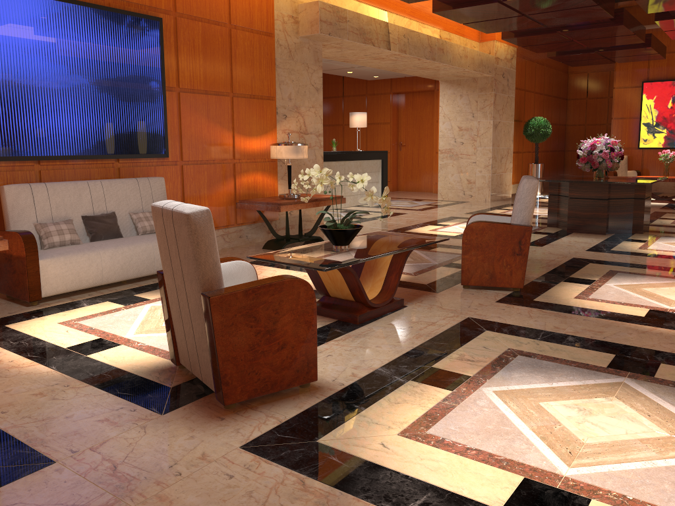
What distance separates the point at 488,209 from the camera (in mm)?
11519

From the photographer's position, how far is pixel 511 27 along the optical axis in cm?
1019

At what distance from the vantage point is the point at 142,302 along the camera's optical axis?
4695mm

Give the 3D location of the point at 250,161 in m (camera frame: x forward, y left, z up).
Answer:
(7.42, 1.10, 0.86)

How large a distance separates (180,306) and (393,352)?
4.28ft

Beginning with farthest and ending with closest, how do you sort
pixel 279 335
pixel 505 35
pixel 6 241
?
pixel 505 35
pixel 6 241
pixel 279 335

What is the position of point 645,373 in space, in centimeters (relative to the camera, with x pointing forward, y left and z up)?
(317, -167, -78)

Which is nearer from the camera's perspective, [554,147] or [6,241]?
[6,241]

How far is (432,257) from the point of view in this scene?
21.5ft

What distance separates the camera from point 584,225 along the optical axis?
324 inches

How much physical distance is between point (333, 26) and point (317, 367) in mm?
6151

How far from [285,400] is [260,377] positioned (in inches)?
7.3

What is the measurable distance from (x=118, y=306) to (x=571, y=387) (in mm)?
3342

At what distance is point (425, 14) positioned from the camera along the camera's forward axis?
10747 mm

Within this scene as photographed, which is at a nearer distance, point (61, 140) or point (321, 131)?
point (61, 140)

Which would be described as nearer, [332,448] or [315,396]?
[332,448]

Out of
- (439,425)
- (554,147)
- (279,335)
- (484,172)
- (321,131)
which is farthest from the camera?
(554,147)

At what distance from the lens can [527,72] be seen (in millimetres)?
15263

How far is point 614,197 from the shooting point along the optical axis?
320 inches

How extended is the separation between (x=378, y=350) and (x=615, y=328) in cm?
168

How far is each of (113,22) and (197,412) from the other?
14.4ft

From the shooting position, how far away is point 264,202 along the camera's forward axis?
6.79 m

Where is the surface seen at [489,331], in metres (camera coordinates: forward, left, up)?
(3.90, -1.02, -0.68)
